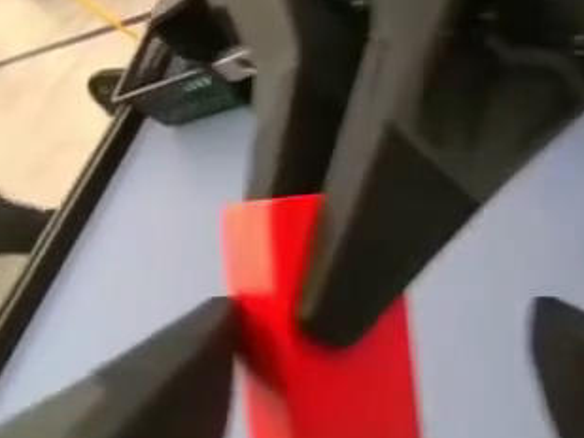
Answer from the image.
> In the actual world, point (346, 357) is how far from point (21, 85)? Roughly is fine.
approx. 153 inches
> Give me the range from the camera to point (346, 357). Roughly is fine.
approx. 4 inches
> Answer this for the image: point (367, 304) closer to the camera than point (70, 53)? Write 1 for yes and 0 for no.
1
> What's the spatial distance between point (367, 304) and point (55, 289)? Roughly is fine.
approx. 17 inches
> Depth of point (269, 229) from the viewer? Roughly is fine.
approx. 4 inches
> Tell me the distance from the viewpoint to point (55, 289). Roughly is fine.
approx. 20 inches
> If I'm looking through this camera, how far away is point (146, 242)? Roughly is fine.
approx. 19 inches
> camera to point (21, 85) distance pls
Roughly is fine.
approx. 141 inches
